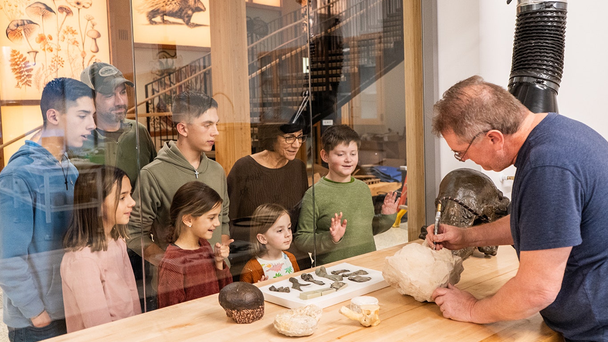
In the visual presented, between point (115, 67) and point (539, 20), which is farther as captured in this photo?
point (539, 20)

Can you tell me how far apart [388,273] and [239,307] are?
0.64 m

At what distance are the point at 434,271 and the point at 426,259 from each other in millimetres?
55

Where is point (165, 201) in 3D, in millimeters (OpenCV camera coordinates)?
(-616, 135, 2339)

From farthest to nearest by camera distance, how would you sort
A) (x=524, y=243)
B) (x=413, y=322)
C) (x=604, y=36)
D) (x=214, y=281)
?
(x=604, y=36) → (x=214, y=281) → (x=413, y=322) → (x=524, y=243)

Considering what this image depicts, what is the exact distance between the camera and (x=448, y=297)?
2.01m

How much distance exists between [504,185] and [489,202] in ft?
2.77

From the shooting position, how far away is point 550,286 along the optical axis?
1.63 metres

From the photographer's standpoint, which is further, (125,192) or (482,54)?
(482,54)

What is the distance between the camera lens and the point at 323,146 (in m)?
2.89

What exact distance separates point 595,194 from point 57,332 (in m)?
2.00

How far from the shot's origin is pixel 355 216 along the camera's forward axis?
10.1 ft

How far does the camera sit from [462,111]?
176 cm

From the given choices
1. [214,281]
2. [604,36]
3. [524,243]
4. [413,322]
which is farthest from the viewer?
[604,36]

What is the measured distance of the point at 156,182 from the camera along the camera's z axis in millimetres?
2310

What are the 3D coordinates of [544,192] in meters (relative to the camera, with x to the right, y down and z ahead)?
(0.72, 0.06, 1.59)

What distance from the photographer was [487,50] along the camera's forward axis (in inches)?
140

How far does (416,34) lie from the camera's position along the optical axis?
3.36m

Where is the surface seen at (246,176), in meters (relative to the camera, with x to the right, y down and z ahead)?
(-0.29, 0.03, 2.60)

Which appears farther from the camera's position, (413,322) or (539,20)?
(539,20)

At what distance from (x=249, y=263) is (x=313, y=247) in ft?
1.44

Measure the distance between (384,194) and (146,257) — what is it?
1514 mm

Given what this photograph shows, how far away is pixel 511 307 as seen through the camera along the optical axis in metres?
1.73
